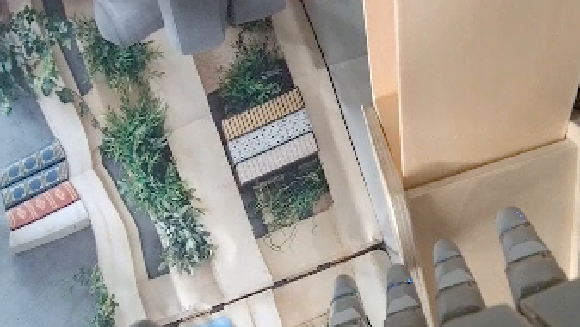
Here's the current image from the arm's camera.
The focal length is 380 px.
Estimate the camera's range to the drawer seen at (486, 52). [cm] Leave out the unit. 17.9
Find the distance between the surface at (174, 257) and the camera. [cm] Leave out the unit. 62.9
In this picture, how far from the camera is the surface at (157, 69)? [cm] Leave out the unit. 64.1
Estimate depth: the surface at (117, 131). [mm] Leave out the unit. 643
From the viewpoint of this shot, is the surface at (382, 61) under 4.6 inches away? no
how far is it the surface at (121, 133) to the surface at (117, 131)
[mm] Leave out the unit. 6
